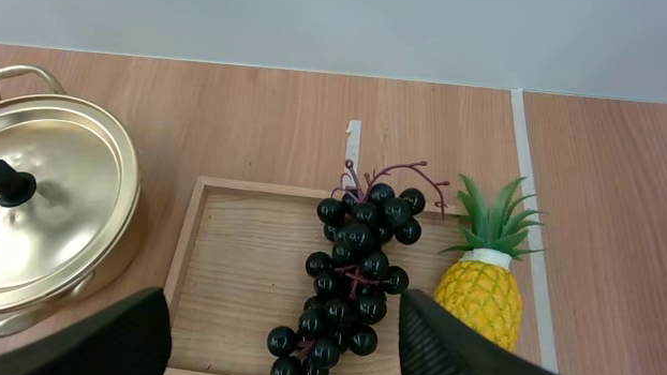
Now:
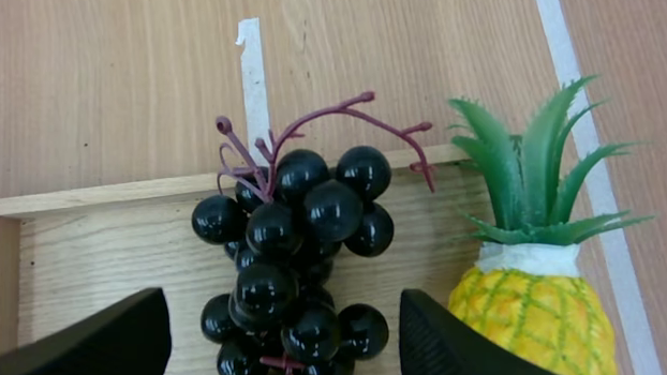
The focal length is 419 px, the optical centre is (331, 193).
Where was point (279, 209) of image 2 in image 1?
[370, 205]
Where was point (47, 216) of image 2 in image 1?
[224, 194]
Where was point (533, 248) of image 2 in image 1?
[488, 250]
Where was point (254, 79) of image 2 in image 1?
[352, 152]
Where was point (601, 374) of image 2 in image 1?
[510, 312]
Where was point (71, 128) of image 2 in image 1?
[243, 153]
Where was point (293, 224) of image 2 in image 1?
[376, 213]
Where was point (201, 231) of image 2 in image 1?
[321, 214]
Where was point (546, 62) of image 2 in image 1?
[516, 180]
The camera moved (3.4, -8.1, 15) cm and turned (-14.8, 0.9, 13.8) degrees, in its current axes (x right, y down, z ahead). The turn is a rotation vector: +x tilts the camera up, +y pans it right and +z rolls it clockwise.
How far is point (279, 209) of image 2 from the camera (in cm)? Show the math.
Same point in image 1: (370, 205)
Lens distortion: small
Without the rotation = (370, 205) rotated by (14.8, -0.9, -13.8) degrees = (353, 87)
Shift in y = 87 − 209 = -122 px
Pixels from centre = 87 − 193 = -106 px
Depth = (focal length × move down − pixels from centre × move ahead) / shift = (419 × (-8.1) − (-106) × 15) / (-122) = (-3393.9 − (-1590)) / (-122) = -1803.9 / (-122) = 14.8 cm
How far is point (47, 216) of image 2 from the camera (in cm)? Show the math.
Same point in image 1: (224, 194)
Lens distortion: small
Without the rotation = (224, 194) rotated by (14.8, -0.9, -13.8) degrees = (204, 112)
Shift in x = 204 − 47 = 157 px
Pixels from centre = 204 − 331 = -127 px
Depth = (focal length × move right − pixels from centre × move ahead) / shift = (419 × 3.4 − (-127) × 15) / 157 = (1424.6 − (-1905)) / 157 = 3329.6 / 157 = 21.2 cm
